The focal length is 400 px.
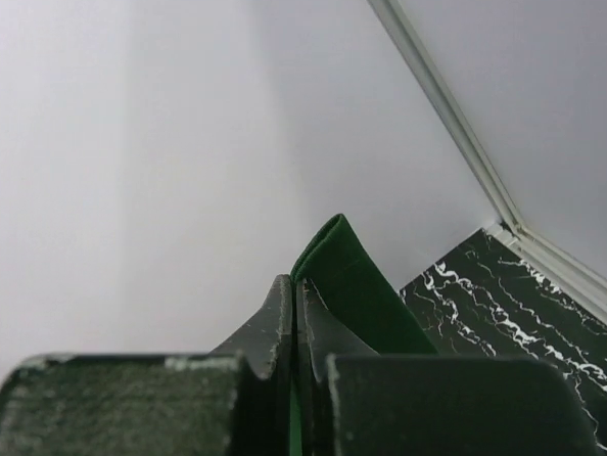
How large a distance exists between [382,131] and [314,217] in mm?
196

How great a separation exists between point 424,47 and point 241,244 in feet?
1.47

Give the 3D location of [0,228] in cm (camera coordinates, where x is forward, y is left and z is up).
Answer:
(63.1, 48.7, -0.1)

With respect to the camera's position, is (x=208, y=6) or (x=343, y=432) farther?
(x=208, y=6)

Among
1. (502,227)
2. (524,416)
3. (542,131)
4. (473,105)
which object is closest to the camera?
(524,416)

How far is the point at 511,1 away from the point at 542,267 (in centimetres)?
48.0

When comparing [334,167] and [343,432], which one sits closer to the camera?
[343,432]

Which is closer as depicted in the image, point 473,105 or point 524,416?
point 524,416

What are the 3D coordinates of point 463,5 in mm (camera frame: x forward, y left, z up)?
(460, -183, 255)

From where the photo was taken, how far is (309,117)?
66.1 centimetres

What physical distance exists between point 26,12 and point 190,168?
0.950 feet

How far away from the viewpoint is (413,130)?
71.2cm

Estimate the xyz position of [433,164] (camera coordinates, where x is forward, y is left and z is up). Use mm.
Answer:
(755, -245, 120)

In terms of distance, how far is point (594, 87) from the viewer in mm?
378

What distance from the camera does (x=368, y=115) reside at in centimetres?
68.1

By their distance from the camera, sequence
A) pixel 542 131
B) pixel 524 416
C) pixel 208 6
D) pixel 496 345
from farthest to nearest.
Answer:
pixel 496 345
pixel 208 6
pixel 542 131
pixel 524 416

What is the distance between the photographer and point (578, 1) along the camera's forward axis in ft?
1.09

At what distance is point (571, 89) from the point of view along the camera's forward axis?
15.94 inches

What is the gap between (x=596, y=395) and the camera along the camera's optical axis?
53.6 cm

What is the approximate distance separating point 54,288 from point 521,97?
79.0cm

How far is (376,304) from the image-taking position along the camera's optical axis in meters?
0.16

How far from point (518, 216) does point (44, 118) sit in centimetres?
84.8

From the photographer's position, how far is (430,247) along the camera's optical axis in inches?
33.47
